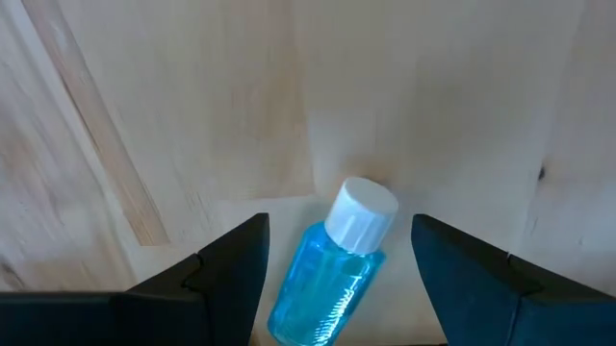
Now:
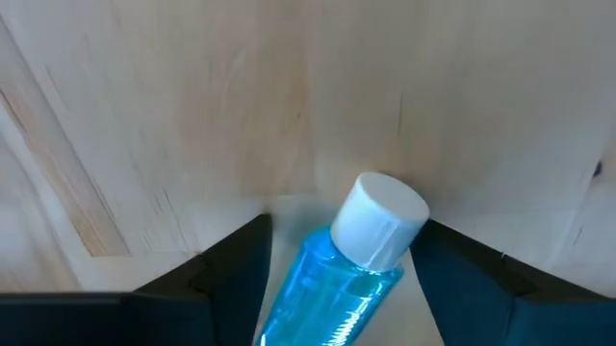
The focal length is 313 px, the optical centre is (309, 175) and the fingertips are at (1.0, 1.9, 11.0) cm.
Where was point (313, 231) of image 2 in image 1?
[312, 223]
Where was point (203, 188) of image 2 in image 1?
[226, 189]
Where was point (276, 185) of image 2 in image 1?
[283, 187]
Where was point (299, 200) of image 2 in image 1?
[301, 198]
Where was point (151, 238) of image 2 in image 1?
[187, 230]
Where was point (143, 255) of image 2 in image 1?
[181, 244]
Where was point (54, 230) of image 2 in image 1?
[114, 225]
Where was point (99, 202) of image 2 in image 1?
[148, 202]
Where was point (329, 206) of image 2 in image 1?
[325, 203]
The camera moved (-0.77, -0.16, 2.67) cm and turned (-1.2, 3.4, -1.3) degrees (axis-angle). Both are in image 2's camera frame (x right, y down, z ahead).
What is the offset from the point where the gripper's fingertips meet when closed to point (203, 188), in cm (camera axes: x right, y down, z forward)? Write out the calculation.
Match in image 1: (226, 189)
Lens distortion: small
With the camera's turn undone = (226, 189) rotated by (1.2, -3.4, 1.3) degrees = (206, 180)
Shift in y = 180 - 188 = -8 px, too small to triangulate
Depth by eye ~ 9.7 cm
Right of the camera = (x - centre x) * depth / focal length = (203 - 309) * 9.7 / 313 = -3.3 cm
Down from the camera = (y - centre y) * depth / focal length = (188 - 175) * 9.7 / 313 = 0.4 cm
From the fingertips = (right, down, depth) - fingertips = (-3.3, 0.4, 9.7) - (1.0, 1.9, 11.0) = (-4.3, -1.5, -1.3) cm
Between the fingers? no
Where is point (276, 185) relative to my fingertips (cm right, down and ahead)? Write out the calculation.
Match in image 1: (283, 187)
Lens distortion: small
With the camera's turn undone = (283, 187) rotated by (1.2, -3.4, 1.3) degrees = (264, 180)
Shift in x = 264 - 276 = -12 px
Pixels from centre = 264 - 309 = -45 px
Depth = (focal length * move right - pixels from centre * move ahead) / shift = (313 * (-0.77) - (-45) * 2.67) / (-12) = (-241.01 - (-120.15)) / (-12) = -120.86 / (-12) = 10.1 cm
Right of the camera = (x - centre x) * depth / focal length = (276 - 309) * 10.1 / 313 = -1.1 cm
Down from the camera = (y - centre y) * depth / focal length = (185 - 175) * 10.1 / 313 = 0.3 cm
From the fingertips = (right, down, depth) - fingertips = (-1.1, 0.3, 10.1) - (1.0, 1.9, 11.0) = (-2.1, -1.6, -0.9) cm
Between the fingers? maybe
